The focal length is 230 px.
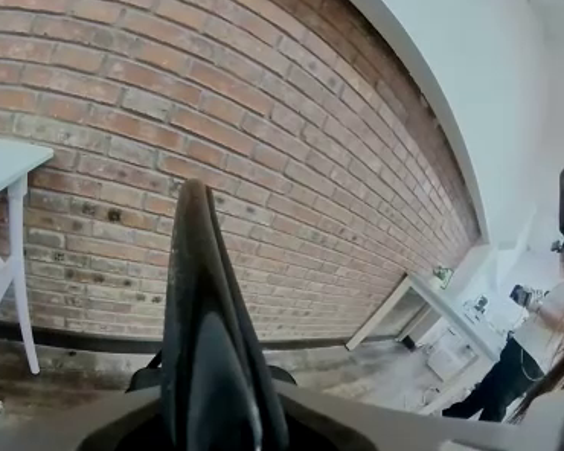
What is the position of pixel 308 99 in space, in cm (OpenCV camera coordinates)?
(8.7, -36.3, 66.3)

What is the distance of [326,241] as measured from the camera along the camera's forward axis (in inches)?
38.67

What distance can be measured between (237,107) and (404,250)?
126.3 centimetres

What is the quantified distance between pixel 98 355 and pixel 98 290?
0.32m

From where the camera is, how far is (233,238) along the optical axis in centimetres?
74.2

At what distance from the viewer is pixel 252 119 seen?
0.61 meters

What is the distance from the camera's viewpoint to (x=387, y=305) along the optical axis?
1598 mm

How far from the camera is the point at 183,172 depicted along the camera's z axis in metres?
0.57

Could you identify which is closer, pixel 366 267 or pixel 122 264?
pixel 122 264

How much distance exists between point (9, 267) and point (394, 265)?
170.9cm

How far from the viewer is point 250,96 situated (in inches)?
22.73

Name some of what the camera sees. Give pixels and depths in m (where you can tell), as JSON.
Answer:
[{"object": "person", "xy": [520, 355]}, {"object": "brick wall", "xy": [194, 81], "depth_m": 0.491}, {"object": "thin dark blade", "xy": [206, 326]}]

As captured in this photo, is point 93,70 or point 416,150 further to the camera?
point 416,150

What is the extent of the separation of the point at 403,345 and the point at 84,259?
9.788 ft

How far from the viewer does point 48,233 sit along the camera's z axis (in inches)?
16.39

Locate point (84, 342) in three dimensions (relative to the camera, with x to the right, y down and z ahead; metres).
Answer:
(-0.725, 0.421, 0.579)

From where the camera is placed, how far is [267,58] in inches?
21.82

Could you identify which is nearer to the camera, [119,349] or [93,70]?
[93,70]
